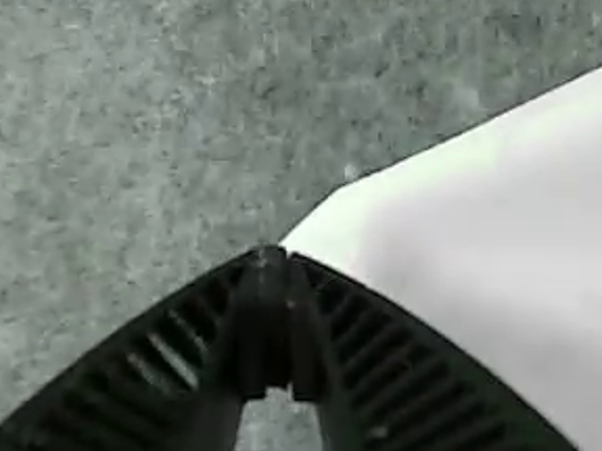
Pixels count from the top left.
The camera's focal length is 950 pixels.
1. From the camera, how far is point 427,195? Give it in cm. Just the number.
13.8
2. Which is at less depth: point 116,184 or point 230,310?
point 230,310
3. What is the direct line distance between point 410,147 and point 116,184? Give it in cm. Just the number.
5.1
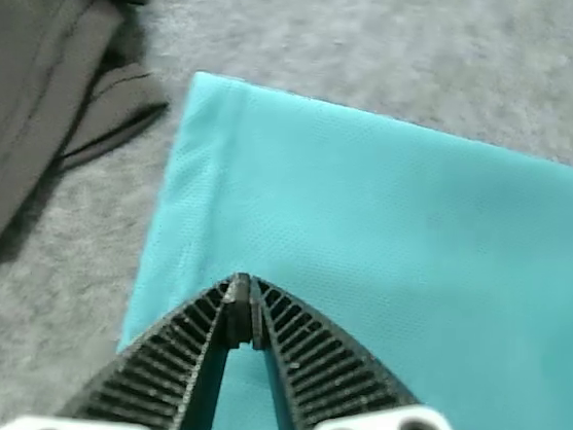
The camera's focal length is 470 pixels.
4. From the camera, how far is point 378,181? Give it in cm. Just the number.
16.8
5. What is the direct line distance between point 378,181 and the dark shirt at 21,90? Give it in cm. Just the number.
12.0
